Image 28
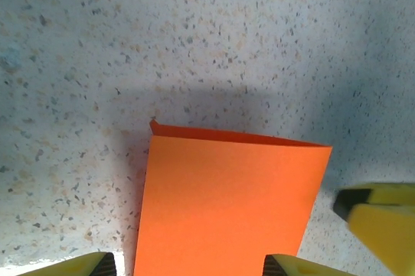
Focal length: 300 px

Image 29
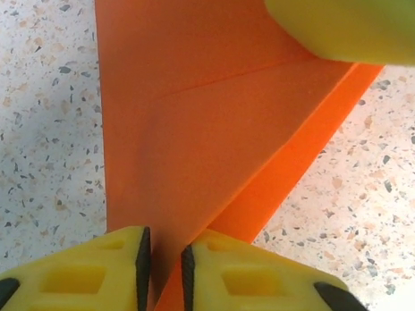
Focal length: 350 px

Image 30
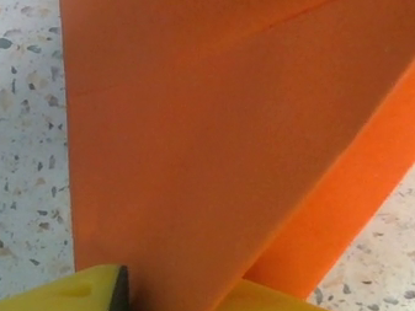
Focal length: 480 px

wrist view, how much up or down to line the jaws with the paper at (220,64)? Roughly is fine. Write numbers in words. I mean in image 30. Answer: Up: four centimetres.
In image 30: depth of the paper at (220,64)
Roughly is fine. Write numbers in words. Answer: Eight centimetres.
